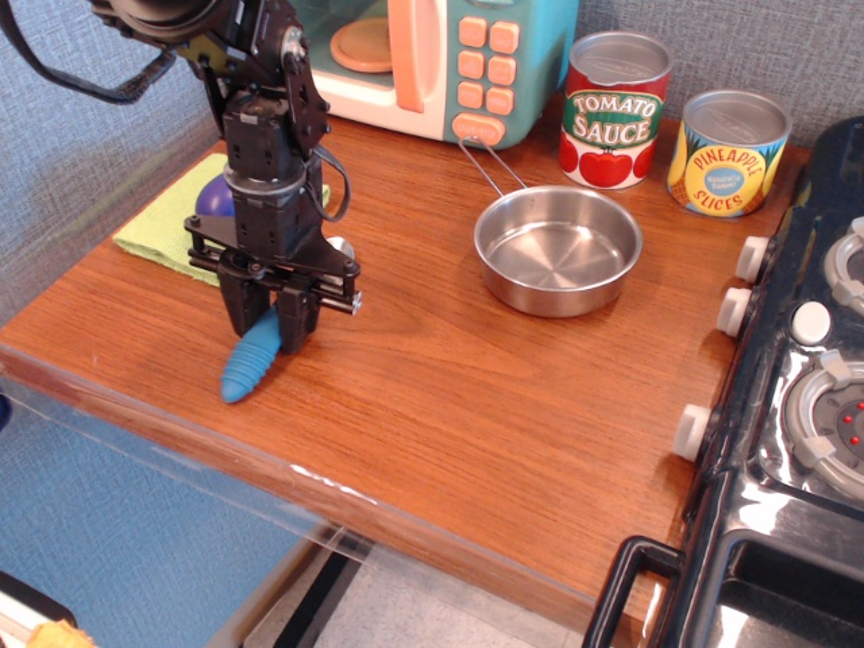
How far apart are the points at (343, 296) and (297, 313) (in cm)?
2.7
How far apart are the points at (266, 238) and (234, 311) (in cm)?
6.0
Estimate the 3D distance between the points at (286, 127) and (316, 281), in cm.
8.9
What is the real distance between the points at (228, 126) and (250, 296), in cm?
11.1
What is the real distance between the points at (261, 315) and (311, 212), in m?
0.077
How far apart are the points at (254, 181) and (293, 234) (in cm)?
4.0
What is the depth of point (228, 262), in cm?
44.4
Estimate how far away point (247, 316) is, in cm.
46.4
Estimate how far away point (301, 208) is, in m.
0.427
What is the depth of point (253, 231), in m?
0.419
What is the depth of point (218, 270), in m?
0.442
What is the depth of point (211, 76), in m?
0.373
